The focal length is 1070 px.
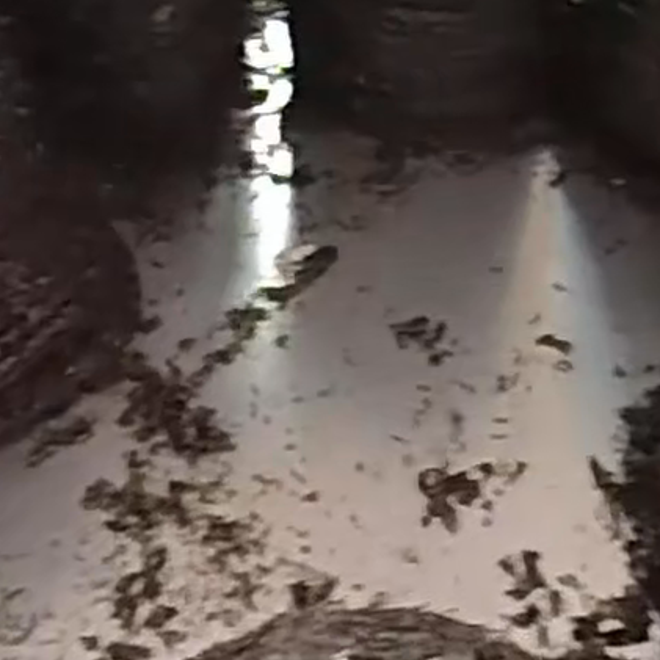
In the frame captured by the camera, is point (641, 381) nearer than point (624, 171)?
Yes

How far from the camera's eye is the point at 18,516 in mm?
549

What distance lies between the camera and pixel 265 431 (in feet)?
1.905

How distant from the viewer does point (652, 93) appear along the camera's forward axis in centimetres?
63.5

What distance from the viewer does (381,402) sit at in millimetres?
592

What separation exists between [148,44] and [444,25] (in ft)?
0.613

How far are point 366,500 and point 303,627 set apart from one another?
0.568ft

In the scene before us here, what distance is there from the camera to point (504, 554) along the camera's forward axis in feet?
1.760

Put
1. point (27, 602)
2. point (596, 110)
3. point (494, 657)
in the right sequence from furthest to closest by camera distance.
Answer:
1. point (596, 110)
2. point (27, 602)
3. point (494, 657)

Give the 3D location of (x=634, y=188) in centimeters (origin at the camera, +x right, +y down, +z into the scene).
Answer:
(19.9, -9.2, 69.2)

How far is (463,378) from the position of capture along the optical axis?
0.601 m

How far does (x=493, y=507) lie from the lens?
0.550 metres

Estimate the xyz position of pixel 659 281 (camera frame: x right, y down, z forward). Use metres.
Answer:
(0.201, -0.030, 0.652)

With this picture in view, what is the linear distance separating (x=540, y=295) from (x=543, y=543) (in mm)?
167

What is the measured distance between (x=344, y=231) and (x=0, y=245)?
22.1 centimetres

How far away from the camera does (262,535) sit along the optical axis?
542mm

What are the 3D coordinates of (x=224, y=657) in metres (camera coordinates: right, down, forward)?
(-0.035, 0.108, 0.377)

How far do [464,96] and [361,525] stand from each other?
303mm

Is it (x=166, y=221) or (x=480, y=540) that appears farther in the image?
(x=166, y=221)

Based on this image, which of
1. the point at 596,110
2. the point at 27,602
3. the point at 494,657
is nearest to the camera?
the point at 494,657

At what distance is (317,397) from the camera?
59.4 cm

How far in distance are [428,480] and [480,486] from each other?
2.6cm

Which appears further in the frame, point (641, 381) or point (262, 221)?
point (262, 221)
